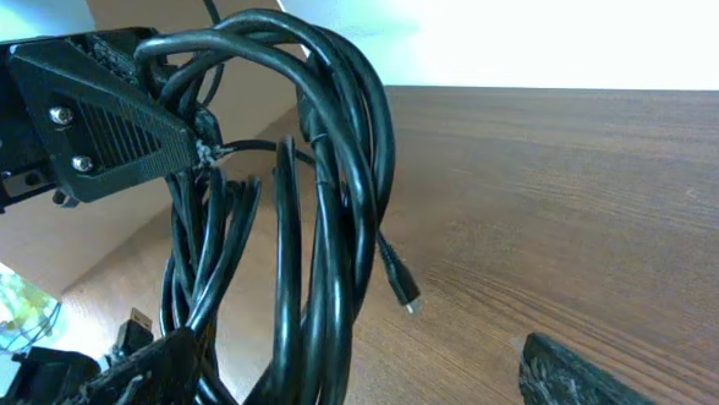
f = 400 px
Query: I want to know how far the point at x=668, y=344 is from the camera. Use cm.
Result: 31.9 centimetres.
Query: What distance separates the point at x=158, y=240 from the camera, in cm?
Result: 82.4 centimetres.
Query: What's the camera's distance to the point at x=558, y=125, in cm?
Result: 58.2 centimetres.
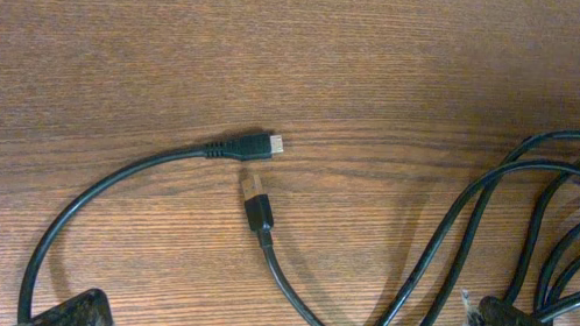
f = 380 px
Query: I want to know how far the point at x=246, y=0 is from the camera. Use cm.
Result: 24.4 centimetres.
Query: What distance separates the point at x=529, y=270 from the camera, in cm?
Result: 22.9 centimetres.
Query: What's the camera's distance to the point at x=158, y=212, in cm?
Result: 21.4 centimetres.
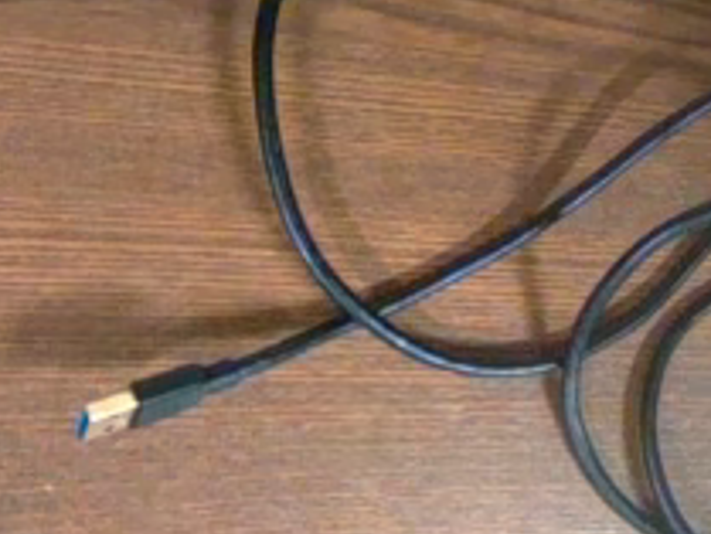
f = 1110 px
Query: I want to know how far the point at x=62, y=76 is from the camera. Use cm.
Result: 32.4 centimetres.
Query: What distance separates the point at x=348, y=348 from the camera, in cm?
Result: 33.6 centimetres.
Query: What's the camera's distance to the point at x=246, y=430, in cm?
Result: 33.0 centimetres.
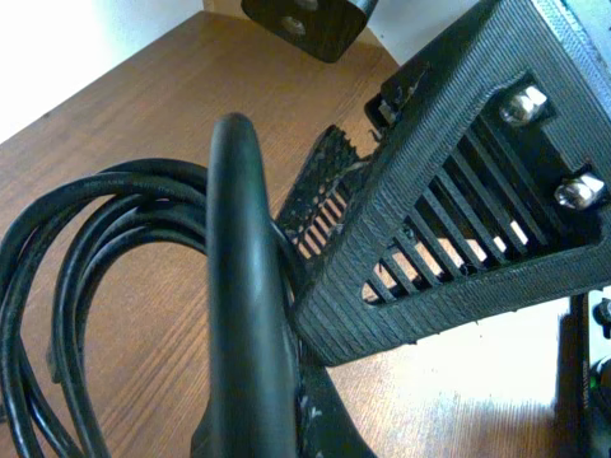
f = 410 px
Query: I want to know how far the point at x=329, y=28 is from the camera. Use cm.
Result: 14.7 centimetres.
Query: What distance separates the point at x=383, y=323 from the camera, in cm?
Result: 8.7 centimetres.
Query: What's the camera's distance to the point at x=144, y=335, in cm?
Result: 38.6 centimetres.
